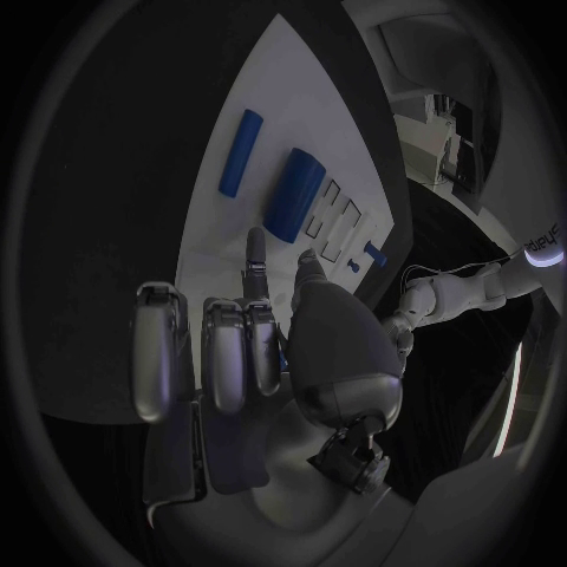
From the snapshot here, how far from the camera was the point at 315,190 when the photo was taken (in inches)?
4.81

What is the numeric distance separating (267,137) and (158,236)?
0.11m

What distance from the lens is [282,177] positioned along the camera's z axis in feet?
0.39

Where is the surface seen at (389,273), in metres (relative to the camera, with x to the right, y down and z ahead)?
(0.400, -0.028, 0.499)

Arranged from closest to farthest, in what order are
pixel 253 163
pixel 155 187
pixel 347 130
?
pixel 155 187, pixel 253 163, pixel 347 130

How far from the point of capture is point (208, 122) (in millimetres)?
83

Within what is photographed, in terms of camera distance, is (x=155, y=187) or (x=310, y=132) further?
(x=310, y=132)

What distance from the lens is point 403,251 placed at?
0.48 m

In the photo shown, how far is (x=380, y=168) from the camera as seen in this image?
198 mm

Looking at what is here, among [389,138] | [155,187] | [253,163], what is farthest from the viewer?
[389,138]

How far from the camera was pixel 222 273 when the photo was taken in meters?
0.15

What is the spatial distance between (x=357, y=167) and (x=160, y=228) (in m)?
0.22

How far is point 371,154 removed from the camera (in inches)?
6.83

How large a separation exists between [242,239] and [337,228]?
0.11 meters

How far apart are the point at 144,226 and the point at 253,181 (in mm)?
93

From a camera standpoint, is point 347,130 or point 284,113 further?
point 347,130

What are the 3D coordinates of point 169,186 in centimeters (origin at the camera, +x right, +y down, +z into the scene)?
(-8.0, -5.7, 9.1)

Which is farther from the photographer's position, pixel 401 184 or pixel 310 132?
pixel 401 184

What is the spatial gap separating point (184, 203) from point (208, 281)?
63 mm

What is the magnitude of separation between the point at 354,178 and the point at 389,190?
0.13m

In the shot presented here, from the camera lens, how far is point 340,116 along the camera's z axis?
0.12 m

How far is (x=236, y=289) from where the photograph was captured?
16.9cm

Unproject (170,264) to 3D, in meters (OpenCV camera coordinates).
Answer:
(-0.094, -0.013, 0.119)
